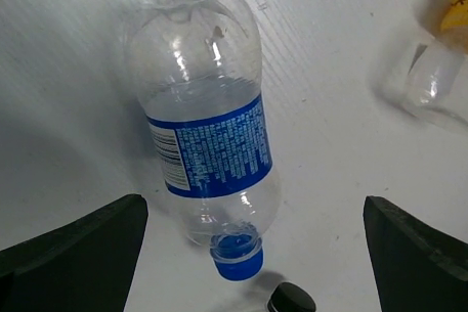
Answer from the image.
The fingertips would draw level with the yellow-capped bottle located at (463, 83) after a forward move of 11.4 cm.
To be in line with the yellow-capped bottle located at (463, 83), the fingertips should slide 12.7 cm to the right.
